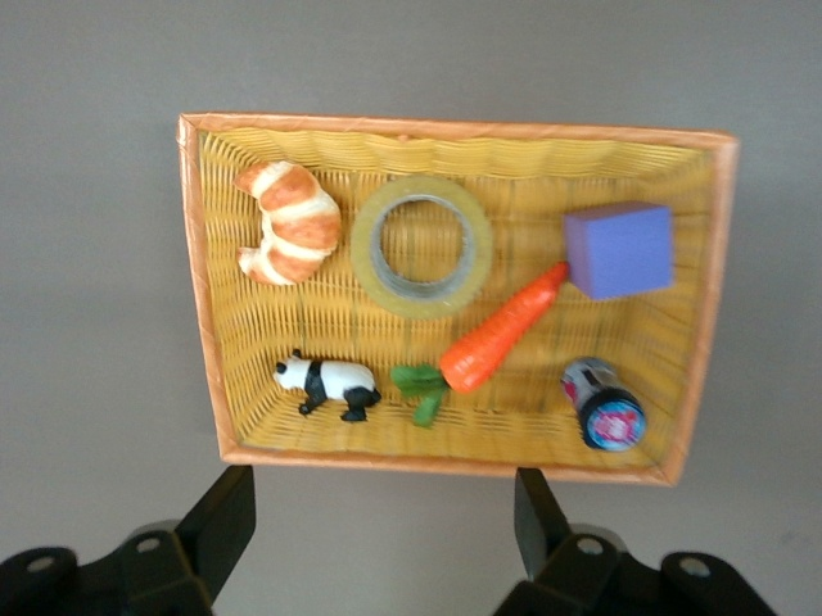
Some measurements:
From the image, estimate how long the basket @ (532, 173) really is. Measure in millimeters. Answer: 400 millimeters
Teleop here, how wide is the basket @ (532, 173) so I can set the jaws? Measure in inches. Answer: 10.8 inches
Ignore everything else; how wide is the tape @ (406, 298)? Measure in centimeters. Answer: 10.7 centimeters
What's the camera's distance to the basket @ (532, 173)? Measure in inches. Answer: 15.8 inches
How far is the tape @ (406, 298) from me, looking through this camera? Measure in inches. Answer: 15.5 inches
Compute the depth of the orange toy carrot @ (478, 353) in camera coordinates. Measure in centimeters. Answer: 41.4 centimeters
